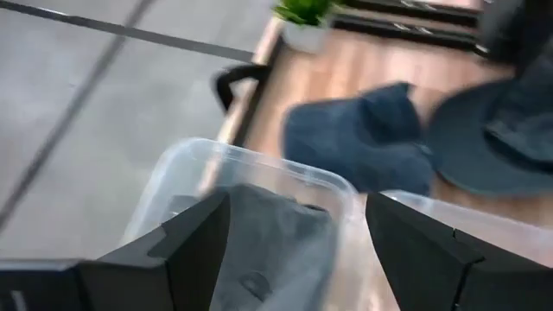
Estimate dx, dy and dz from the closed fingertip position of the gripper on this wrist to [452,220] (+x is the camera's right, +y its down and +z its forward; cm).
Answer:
(13.6, 3.4, 12.4)

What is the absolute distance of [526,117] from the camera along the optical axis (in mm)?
376

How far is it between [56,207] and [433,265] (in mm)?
1708

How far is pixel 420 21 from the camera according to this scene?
0.47m

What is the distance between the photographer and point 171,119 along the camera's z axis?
1.47 meters

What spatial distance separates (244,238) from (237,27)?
1644mm

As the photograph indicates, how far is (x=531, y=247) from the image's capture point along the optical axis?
8.94 inches

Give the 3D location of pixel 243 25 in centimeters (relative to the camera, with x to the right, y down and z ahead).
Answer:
(-21.2, -80.2, 168.7)

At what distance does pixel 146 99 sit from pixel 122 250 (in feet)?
5.46

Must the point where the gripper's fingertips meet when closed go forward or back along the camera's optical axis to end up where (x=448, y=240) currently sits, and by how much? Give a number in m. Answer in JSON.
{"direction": "back", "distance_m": 0.041}

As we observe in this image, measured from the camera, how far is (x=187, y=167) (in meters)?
0.29

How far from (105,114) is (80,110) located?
0.16 meters

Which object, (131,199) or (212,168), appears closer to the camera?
(212,168)

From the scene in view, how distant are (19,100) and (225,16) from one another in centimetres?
131.0

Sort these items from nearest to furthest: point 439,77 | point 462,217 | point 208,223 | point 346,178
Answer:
point 208,223 → point 462,217 → point 346,178 → point 439,77

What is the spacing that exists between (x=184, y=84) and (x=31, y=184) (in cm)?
92.4

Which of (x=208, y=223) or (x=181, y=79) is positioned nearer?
(x=208, y=223)

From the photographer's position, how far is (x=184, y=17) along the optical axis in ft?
5.77

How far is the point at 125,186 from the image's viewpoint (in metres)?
1.35

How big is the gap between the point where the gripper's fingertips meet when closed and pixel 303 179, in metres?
0.15

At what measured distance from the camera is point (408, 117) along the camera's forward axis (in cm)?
38.6

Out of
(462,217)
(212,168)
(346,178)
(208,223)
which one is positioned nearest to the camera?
(208,223)

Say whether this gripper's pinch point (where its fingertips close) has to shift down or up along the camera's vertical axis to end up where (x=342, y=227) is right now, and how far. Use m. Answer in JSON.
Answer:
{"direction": "down", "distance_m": 0.039}

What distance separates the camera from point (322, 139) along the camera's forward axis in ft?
1.23

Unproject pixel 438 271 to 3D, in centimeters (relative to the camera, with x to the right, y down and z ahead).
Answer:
(3.9, 2.8, 6.8)

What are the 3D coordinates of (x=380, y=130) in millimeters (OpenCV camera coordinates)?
(139, -37, 380)

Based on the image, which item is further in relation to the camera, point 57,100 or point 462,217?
point 57,100
